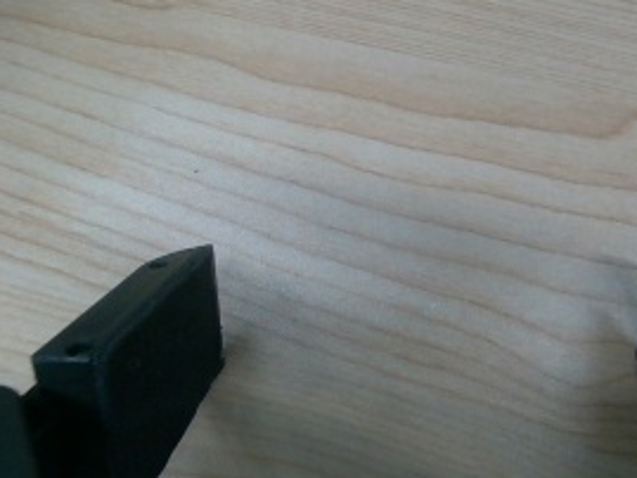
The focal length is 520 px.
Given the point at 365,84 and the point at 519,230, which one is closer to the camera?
the point at 519,230

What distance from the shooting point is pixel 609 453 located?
0.280 ft

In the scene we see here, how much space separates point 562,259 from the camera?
0.343 ft

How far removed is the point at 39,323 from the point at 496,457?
0.307 feet

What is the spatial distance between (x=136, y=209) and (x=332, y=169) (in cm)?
4.6

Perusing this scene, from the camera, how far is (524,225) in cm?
10.9

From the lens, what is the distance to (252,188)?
0.122 m

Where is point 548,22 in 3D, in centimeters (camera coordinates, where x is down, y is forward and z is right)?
(-6.1, 13.9, 6.4)

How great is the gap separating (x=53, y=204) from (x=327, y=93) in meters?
0.070

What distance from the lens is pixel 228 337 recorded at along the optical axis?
0.105m

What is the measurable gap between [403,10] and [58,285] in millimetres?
113

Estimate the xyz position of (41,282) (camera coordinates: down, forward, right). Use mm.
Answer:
(9, 116, -58)

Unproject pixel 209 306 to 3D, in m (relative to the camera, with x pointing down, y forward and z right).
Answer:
(0.011, 0.087, -0.018)

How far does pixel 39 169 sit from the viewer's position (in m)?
0.131

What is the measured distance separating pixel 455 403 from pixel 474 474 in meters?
0.013

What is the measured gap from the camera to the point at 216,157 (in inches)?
5.01

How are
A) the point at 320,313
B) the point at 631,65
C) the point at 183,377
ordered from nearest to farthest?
the point at 183,377
the point at 320,313
the point at 631,65

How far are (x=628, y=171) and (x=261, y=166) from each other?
86 mm

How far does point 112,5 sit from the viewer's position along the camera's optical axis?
15.9cm

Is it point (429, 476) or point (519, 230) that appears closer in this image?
point (429, 476)

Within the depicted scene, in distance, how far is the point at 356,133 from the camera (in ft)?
0.415

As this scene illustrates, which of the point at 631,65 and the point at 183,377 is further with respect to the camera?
the point at 631,65

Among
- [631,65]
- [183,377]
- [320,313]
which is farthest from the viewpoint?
[631,65]
